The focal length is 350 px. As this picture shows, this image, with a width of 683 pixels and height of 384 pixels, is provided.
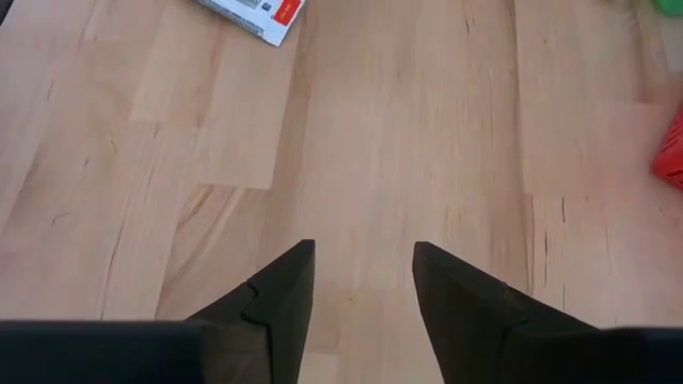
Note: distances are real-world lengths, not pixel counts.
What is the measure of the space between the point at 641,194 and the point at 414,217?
12.6cm

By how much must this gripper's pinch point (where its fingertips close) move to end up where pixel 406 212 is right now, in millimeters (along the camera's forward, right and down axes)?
(76, 25, -8)

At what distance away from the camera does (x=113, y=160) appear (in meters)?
0.195

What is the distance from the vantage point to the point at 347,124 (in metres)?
0.201

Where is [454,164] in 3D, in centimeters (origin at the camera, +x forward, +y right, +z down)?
(19.4, 6.4, -1.6)

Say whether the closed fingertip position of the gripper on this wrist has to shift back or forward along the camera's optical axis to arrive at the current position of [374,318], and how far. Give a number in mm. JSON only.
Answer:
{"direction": "forward", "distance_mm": 60}

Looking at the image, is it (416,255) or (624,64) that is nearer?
(416,255)

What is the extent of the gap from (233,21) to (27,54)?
0.425ft

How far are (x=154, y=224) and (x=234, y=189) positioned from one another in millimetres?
46

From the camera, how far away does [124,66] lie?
0.214 meters

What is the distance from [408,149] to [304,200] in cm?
6.5

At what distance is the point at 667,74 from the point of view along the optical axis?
0.211m

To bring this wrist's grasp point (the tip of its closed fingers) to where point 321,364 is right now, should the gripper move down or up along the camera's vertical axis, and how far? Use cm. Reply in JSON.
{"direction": "down", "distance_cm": 6.2}

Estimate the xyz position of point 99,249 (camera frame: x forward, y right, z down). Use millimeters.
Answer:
(180, -125, 29)

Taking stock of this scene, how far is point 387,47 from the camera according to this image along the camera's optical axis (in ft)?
0.713

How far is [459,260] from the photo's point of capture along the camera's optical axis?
9.1cm

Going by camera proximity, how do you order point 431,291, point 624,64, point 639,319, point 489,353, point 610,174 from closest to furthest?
point 489,353
point 431,291
point 639,319
point 610,174
point 624,64

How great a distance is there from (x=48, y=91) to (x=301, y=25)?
0.160 meters

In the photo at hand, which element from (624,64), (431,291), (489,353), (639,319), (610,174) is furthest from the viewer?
(624,64)

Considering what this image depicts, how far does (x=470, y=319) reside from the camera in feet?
0.240

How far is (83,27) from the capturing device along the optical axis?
0.730 ft

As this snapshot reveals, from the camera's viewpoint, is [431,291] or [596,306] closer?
[431,291]

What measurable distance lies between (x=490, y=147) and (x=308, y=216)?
109 mm

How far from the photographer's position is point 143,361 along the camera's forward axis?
0.033m

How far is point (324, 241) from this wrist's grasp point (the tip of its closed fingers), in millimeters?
74

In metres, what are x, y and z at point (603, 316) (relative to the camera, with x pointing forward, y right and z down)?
(0.169, 0.130, 0.060)

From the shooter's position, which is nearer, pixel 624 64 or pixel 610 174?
pixel 610 174
